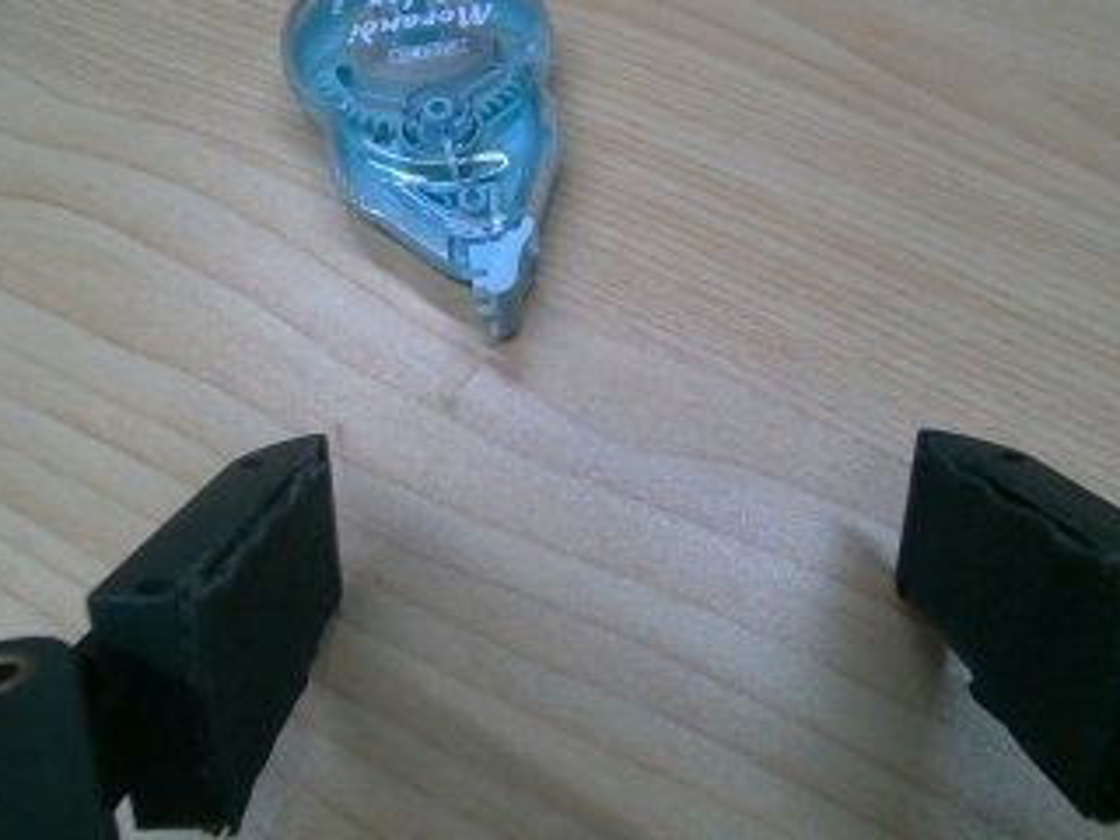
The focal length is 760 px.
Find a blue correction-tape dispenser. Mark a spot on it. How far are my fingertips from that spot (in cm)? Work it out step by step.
Where the fingertips would meet: pixel (612, 464), depth ≈ 11.2 cm
Blue correction-tape dispenser: pixel (425, 134), depth ≈ 13.0 cm
Forward = object depth − fingertip depth = 13.0 − 11.2 = 1.8 cm
Right of the fingertips ≈ -3.0 cm
Down from the fingertips ≈ -5.5 cm
Total distance = √(forward² + right² + down²) = √(1.8² + (-3.0)² + (-5.5)²) = 6.5 cm
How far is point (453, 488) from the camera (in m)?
0.111
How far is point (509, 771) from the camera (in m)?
0.092
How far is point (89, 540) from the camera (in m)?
0.107
